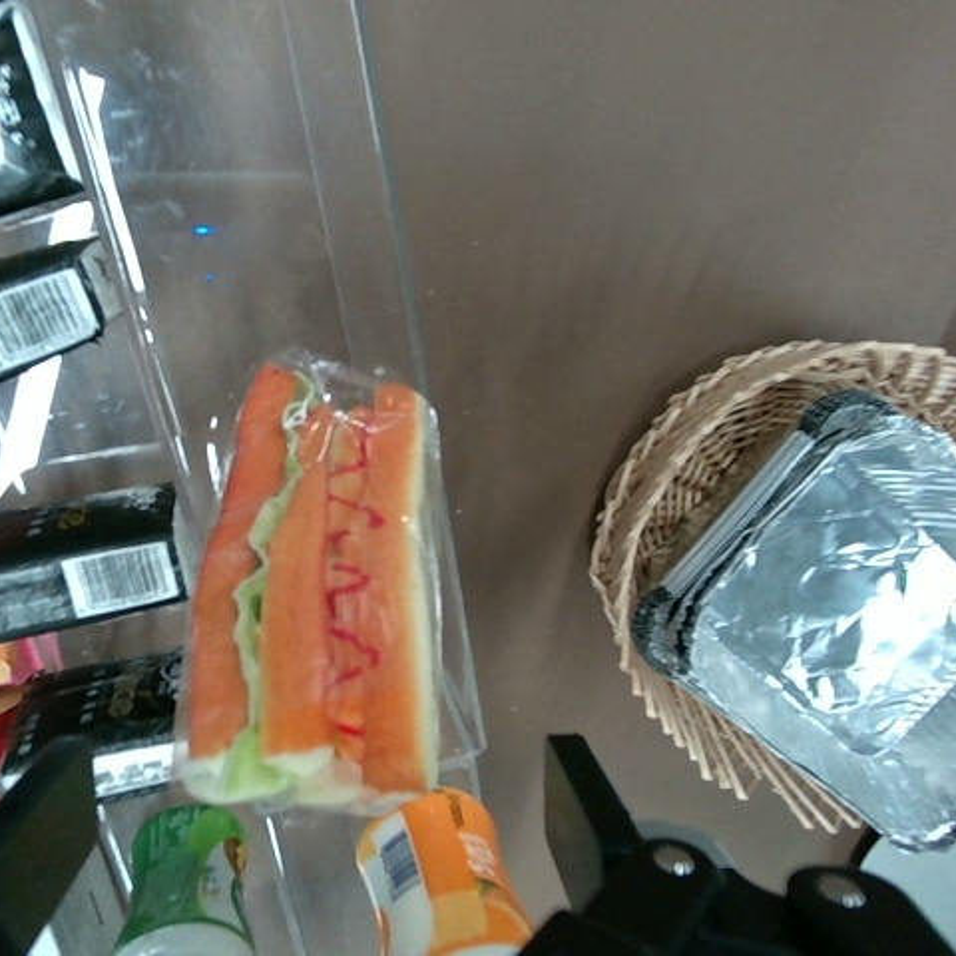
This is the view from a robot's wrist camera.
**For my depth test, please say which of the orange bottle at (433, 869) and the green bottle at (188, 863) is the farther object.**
green bottle

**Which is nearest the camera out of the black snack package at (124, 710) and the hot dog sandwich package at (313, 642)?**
hot dog sandwich package

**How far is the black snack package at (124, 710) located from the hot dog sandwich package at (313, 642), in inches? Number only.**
6.1

